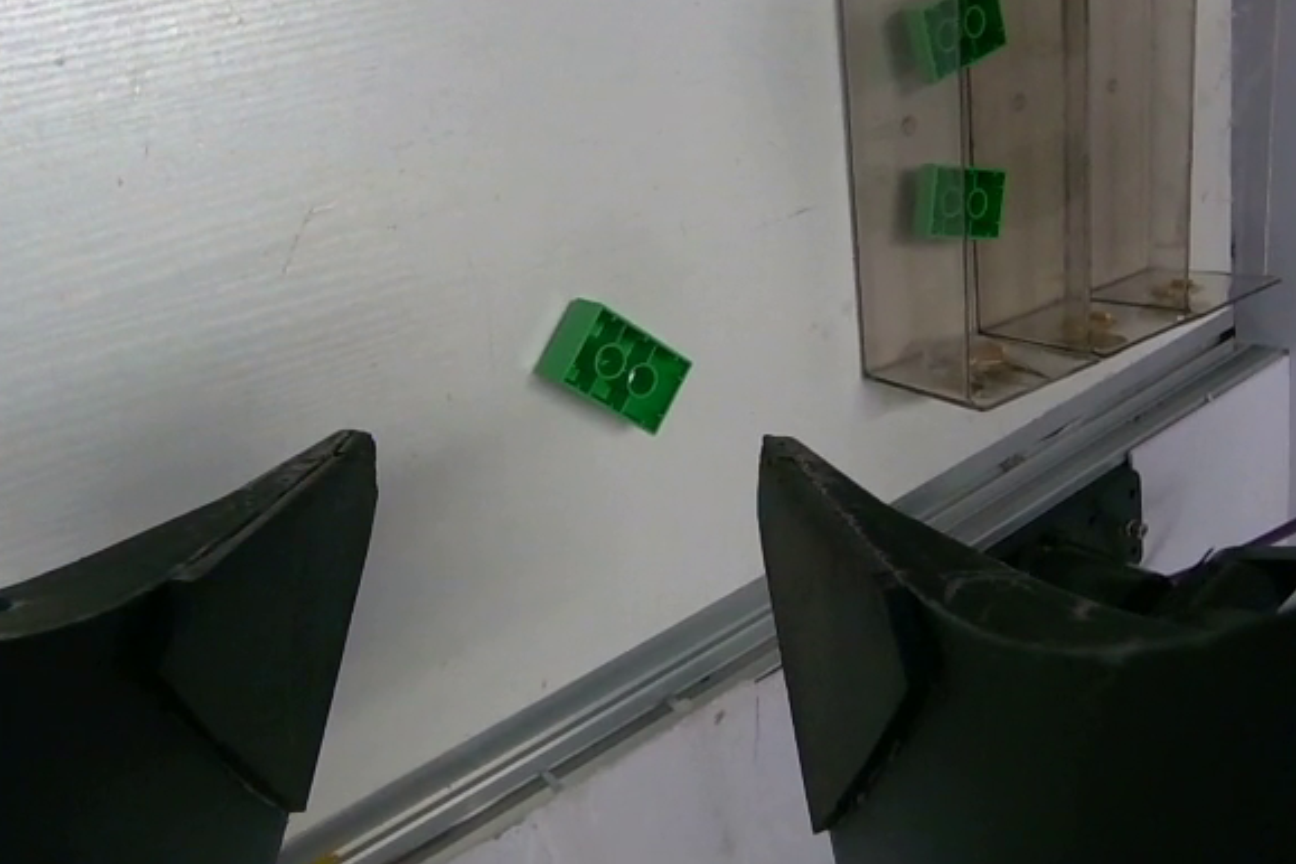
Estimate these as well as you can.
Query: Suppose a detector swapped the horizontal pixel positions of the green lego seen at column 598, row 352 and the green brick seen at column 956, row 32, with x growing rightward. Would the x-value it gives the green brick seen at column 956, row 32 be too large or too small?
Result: too small
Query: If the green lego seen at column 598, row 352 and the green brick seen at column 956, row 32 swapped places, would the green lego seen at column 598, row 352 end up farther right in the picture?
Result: yes
